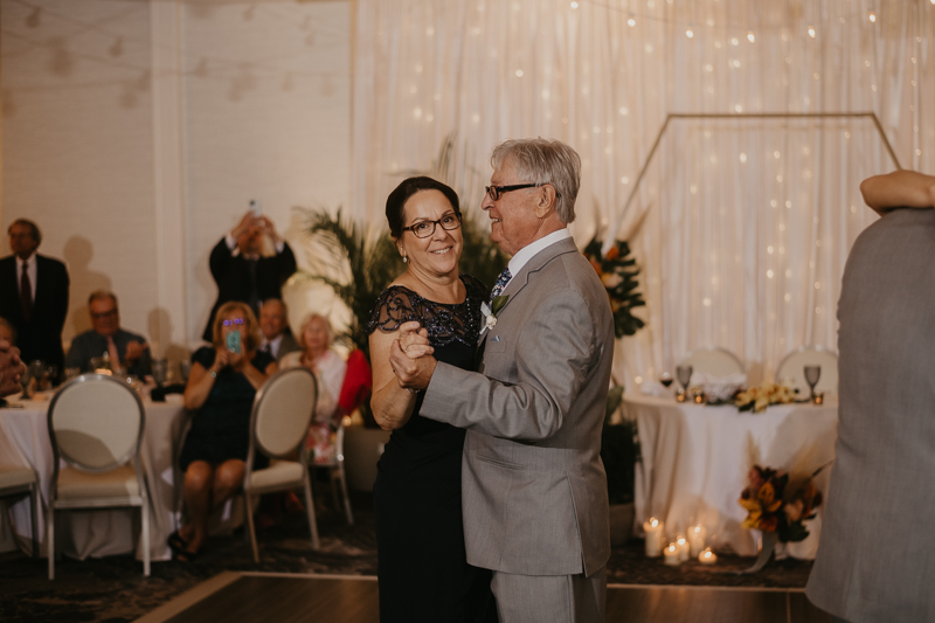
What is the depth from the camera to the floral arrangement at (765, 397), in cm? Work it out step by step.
Edges: (735, 405), (795, 390)
True span across the line of sight ~ 32.8 cm
Span in the image = sqrt((795 - 735)**2 + (405 - 390)**2) = 62 px
Focal length ~ 830 px
Depth = focal length * true span / span in the image = 830 * 32.8 / 62 = 439.1 cm
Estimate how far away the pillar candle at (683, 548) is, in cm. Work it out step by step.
Edges: (681, 534), (686, 561)
True span across the line of sight ~ 14.6 cm
Span in the image = sqrt((686 - 681)**2 + (561 - 534)**2) = 27 px
Depth = focal length * true span / span in the image = 830 * 14.6 / 27 = 448.8 cm
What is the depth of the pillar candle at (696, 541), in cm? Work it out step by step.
Edges: (694, 526), (696, 557)
True span across the line of sight ~ 17.0 cm
Span in the image = sqrt((696 - 694)**2 + (557 - 526)**2) = 31 px
Depth = focal length * true span / span in the image = 830 * 17.0 / 31 = 455.2 cm
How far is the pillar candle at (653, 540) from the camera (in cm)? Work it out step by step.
Edges: (653, 517), (653, 557)
True span across the line of sight ~ 22.1 cm
Span in the image = 557 - 517 = 40 px
Depth = focal length * true span / span in the image = 830 * 22.1 / 40 = 458.6 cm
